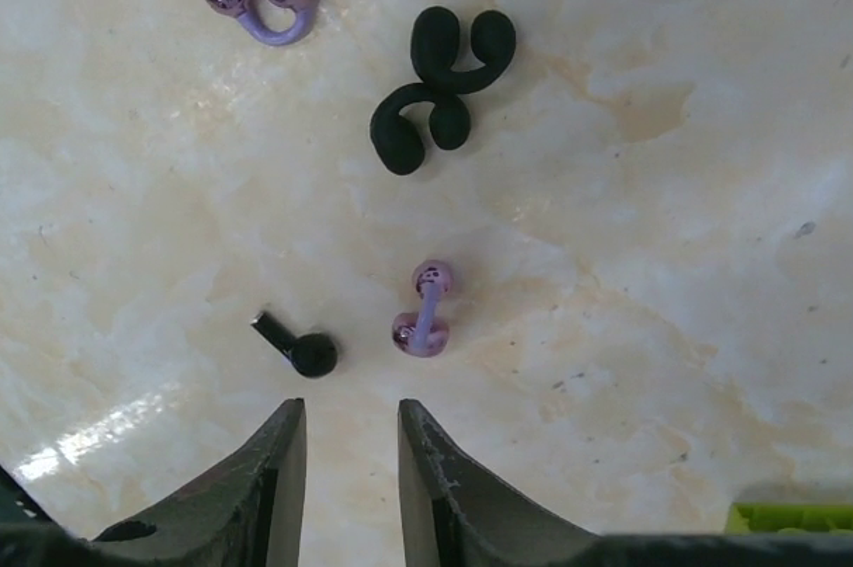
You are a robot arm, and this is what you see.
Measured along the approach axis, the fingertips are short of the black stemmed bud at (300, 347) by 4.5 cm.
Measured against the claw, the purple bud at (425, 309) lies right.
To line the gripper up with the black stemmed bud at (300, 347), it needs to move 1.9 cm to the left.
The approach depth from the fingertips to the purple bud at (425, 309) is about 3.9 cm.
